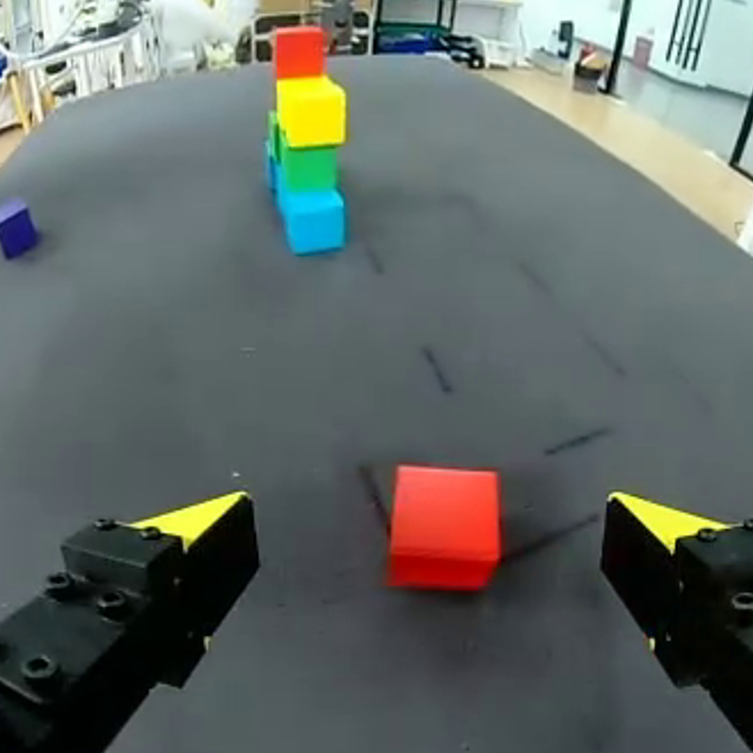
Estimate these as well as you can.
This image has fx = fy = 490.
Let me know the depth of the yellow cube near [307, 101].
22.6 cm
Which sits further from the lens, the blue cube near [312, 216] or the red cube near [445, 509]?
The blue cube
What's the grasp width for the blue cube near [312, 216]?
3.4 cm
